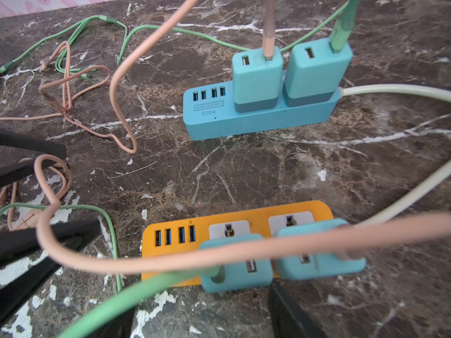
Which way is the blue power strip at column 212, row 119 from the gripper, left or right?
The blue power strip at column 212, row 119? right.
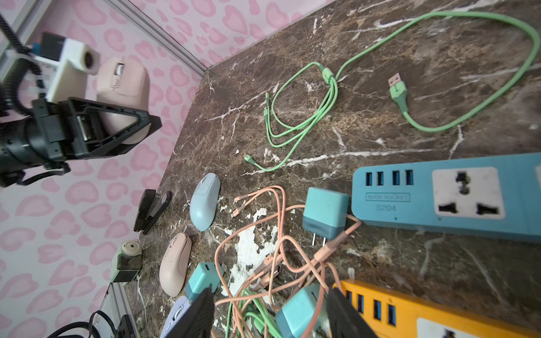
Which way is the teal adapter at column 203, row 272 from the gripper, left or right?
The teal adapter at column 203, row 272? left.
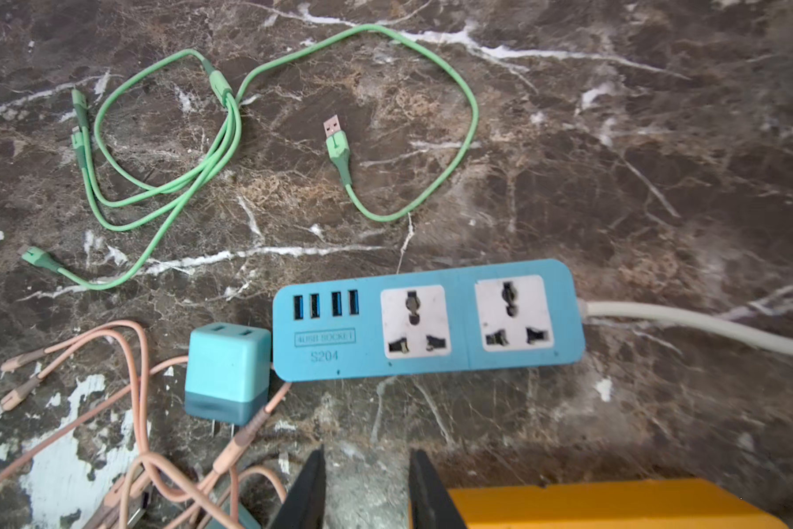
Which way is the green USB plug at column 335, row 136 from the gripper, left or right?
The green USB plug at column 335, row 136? left.
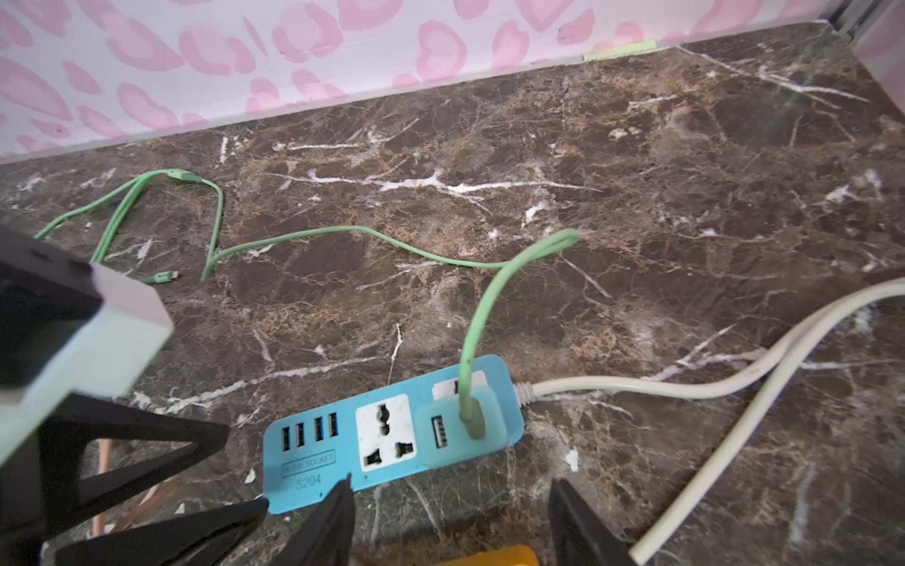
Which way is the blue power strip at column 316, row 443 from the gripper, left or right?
The blue power strip at column 316, row 443? left.
